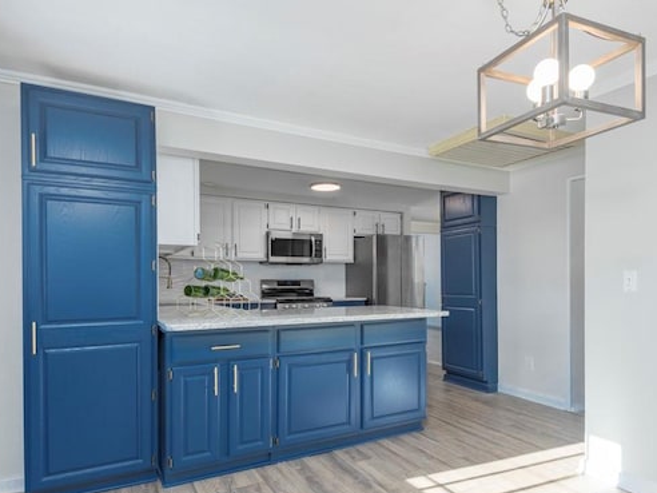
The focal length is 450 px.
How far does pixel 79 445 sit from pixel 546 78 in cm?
273

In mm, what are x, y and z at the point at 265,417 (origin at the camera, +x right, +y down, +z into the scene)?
(-398, 1073, 2779)

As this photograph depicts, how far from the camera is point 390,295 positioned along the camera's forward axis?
613cm

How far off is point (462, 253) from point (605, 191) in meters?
2.23

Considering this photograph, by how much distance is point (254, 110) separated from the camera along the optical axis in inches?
121

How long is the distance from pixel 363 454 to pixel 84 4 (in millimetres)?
2924

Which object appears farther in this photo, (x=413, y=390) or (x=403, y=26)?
(x=413, y=390)

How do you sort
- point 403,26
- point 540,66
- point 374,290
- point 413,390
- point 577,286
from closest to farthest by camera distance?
point 540,66 → point 403,26 → point 413,390 → point 577,286 → point 374,290

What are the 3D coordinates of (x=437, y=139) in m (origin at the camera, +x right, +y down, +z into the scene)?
(0.89, -0.87, 3.72)

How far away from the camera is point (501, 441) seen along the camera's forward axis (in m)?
3.24

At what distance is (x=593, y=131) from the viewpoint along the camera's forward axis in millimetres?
1567

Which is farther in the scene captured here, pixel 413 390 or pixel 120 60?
pixel 413 390

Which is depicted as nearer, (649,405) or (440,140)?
(649,405)

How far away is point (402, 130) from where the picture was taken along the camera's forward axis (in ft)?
11.4

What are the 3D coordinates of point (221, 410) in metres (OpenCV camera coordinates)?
(-0.64, 0.98, 2.65)

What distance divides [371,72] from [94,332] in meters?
2.11

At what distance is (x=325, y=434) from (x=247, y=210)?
3292 millimetres

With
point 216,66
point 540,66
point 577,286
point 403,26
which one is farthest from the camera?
point 577,286

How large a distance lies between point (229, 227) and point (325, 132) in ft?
7.94

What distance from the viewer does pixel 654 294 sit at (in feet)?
7.98

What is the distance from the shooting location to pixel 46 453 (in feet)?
7.59

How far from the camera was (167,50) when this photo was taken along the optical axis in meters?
2.29

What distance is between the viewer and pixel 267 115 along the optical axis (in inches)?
125
